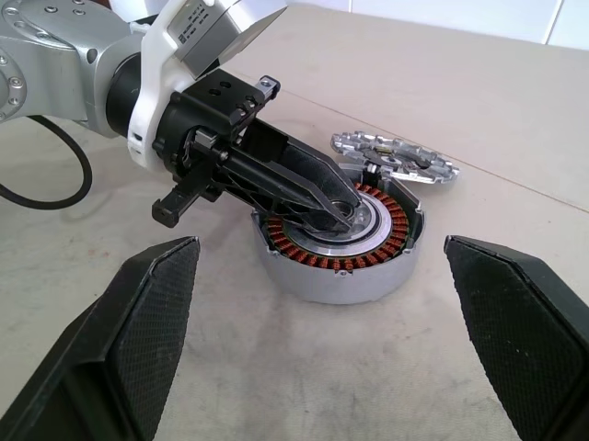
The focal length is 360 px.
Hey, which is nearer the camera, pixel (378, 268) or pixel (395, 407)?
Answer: pixel (395, 407)
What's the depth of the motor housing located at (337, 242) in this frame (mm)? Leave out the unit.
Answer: 183
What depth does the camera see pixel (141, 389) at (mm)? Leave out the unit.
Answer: 65
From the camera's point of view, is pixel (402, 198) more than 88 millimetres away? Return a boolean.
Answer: True
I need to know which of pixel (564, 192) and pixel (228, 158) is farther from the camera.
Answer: pixel (564, 192)
